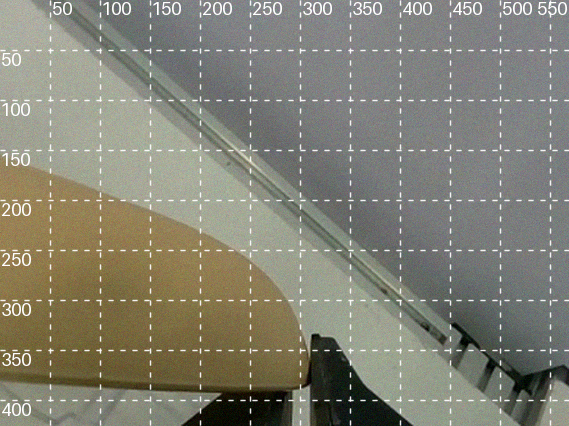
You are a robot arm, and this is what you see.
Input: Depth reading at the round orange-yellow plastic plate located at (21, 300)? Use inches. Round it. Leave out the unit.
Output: 4
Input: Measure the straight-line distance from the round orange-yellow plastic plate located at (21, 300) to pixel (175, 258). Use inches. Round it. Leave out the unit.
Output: 1
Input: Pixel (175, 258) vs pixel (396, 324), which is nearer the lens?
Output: pixel (175, 258)
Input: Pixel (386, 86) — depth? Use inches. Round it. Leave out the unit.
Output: 15
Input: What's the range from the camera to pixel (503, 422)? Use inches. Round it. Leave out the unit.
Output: 17
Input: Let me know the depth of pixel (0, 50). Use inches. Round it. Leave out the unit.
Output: 15
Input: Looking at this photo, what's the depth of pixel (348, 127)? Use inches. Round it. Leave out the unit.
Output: 16
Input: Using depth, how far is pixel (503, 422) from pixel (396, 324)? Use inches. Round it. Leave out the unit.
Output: 4
